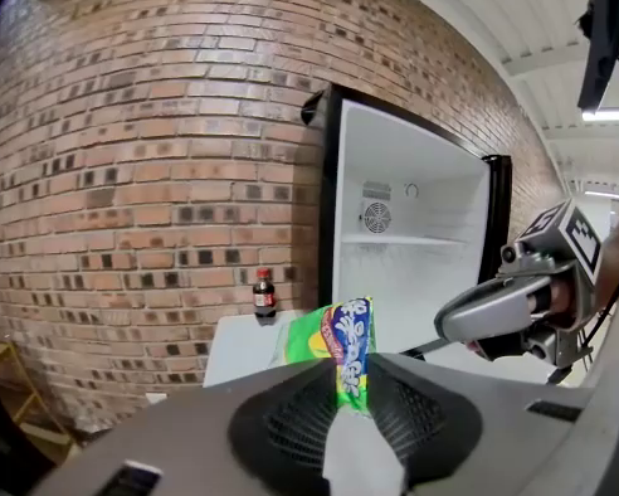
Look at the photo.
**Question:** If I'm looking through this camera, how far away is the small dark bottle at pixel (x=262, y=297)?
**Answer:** 53.5 cm.

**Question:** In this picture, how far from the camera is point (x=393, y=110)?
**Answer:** 26.3 cm.

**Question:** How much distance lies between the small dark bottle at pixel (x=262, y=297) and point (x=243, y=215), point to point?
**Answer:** 24.9 cm.

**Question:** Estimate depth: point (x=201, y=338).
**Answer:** 57.0 cm.

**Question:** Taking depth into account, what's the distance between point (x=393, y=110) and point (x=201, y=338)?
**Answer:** 78.3 cm.

